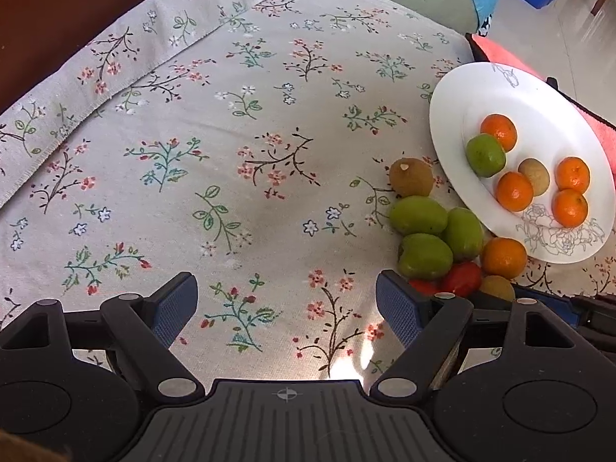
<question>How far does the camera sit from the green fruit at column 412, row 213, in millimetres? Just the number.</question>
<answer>220</answer>
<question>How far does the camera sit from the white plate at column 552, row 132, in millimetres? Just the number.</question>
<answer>301</answer>
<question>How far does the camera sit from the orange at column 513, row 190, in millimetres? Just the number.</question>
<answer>239</answer>
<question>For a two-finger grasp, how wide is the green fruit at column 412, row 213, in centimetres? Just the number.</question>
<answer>2.3</answer>
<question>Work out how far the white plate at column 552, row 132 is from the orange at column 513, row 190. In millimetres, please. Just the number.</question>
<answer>128</answer>
